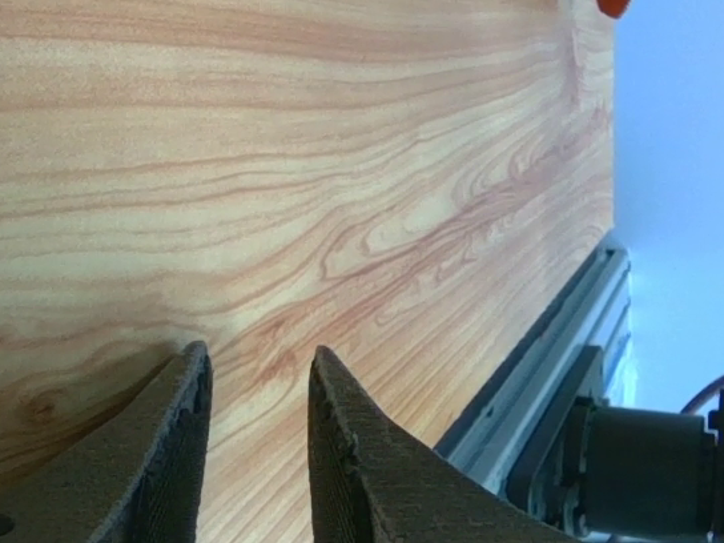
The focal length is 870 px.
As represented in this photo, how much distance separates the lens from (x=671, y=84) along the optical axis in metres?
0.662

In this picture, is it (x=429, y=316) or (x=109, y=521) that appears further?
(x=429, y=316)

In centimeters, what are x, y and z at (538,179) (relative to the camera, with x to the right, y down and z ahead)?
(7.9, -4.2, 40.5)

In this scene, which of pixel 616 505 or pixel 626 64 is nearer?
pixel 616 505

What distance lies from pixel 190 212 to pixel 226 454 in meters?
0.047

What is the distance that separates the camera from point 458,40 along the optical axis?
287 millimetres

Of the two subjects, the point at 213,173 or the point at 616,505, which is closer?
the point at 213,173

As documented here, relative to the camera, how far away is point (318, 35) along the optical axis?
191 mm

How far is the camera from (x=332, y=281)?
7.99 inches

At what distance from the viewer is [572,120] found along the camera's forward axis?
486mm

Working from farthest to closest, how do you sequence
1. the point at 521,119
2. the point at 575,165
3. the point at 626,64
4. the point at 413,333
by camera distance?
the point at 626,64, the point at 575,165, the point at 521,119, the point at 413,333

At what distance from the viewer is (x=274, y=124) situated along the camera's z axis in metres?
0.173

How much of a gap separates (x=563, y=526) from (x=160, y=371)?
320 millimetres

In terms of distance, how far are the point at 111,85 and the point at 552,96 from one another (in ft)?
1.097

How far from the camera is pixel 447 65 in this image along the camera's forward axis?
27.6cm

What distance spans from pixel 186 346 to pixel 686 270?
0.623 m

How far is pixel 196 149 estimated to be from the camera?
14.8 cm

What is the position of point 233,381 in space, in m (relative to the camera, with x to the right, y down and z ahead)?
(-0.025, 0.021, 0.163)

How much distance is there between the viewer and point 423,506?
8.3 cm

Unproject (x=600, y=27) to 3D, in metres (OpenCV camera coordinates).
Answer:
(0.148, -0.154, 0.562)

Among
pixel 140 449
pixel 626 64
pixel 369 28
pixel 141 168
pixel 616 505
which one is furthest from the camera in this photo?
pixel 626 64

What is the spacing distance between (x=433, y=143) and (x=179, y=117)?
0.134 metres

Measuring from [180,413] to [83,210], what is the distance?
3.3cm
